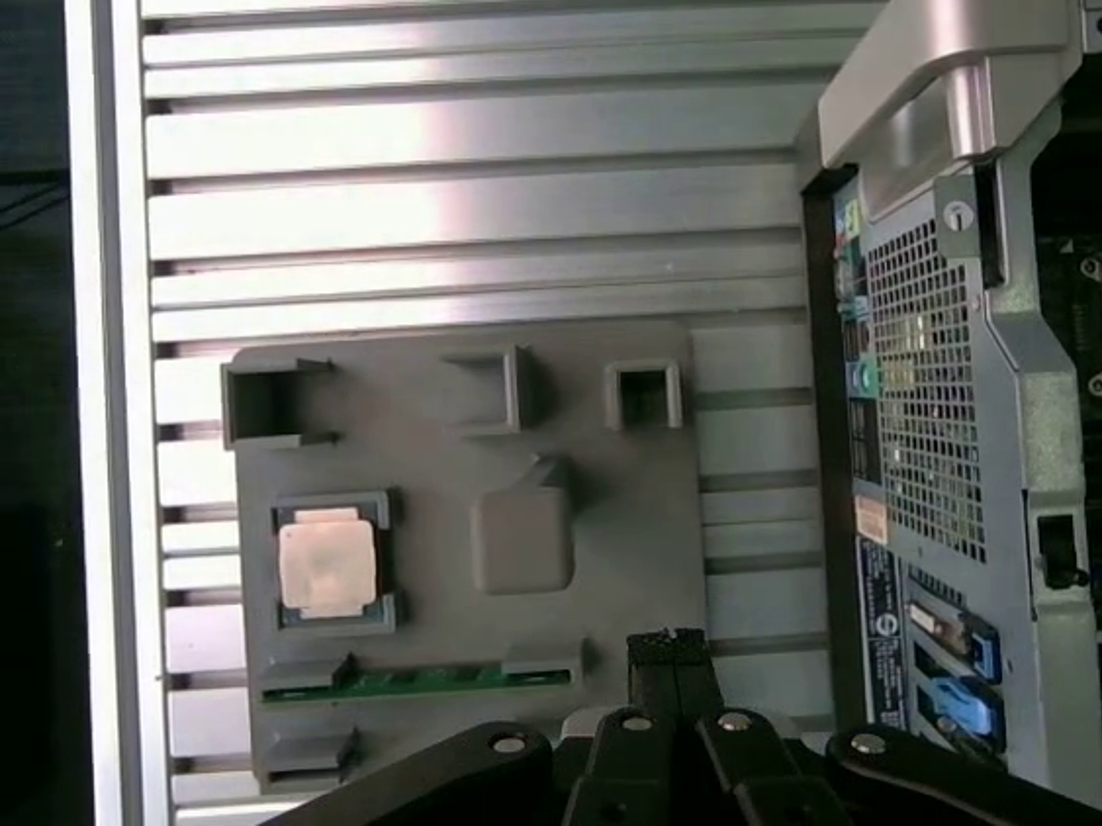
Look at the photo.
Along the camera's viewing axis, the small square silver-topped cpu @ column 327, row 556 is 35cm out.
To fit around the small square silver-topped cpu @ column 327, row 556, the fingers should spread 4cm.
